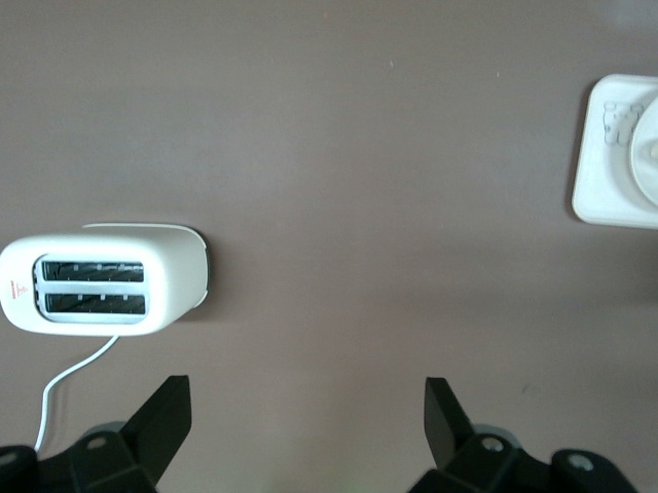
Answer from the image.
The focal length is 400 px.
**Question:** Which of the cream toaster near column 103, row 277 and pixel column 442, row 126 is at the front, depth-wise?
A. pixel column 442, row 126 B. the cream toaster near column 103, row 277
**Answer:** B

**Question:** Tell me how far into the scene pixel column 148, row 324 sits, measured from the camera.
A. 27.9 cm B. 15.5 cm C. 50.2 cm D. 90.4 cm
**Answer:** C

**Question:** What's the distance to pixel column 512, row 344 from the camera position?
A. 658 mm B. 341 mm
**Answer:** A

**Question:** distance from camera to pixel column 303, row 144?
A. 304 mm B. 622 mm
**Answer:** B

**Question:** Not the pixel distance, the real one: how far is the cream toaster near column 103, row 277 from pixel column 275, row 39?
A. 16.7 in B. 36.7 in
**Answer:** A

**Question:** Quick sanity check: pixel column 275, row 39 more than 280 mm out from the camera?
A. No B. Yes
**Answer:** B

